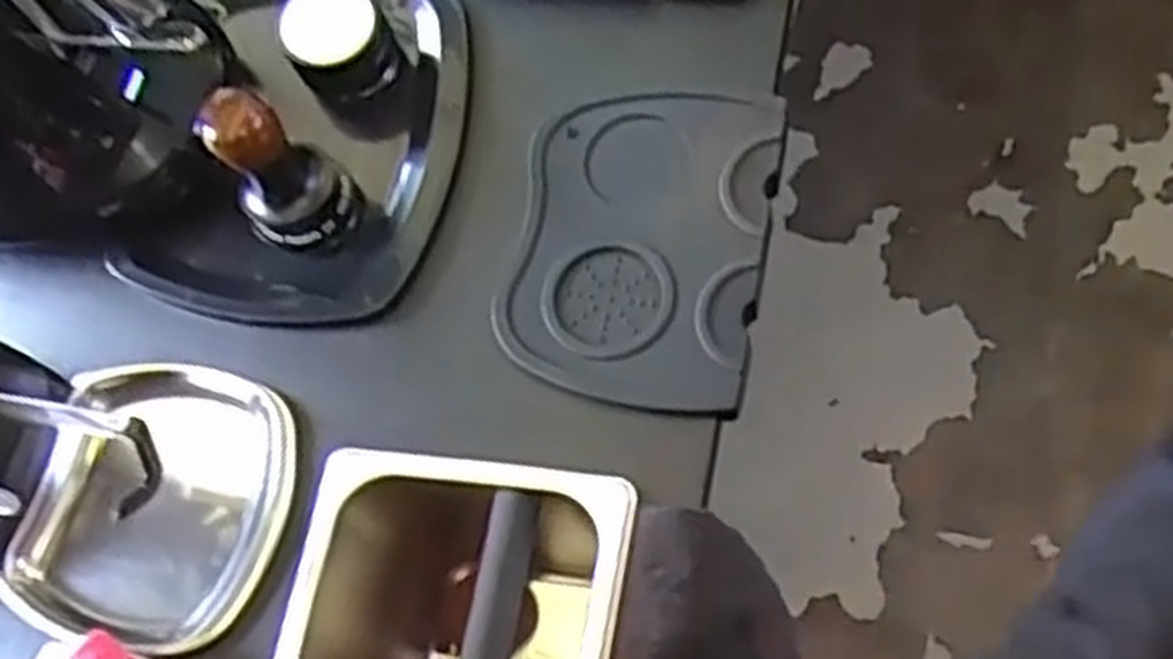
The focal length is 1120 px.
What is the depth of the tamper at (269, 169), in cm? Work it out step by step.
Edges: (200, 107), (343, 238)
Actual span ~ 10.7 cm
Span in the image = sqrt((343 - 200)**2 + (238 - 107)**2) = 194 px
Distance from the camera = focal length * actual span / span in the image = 1120 * 10.7 / 194 = 61.8 cm
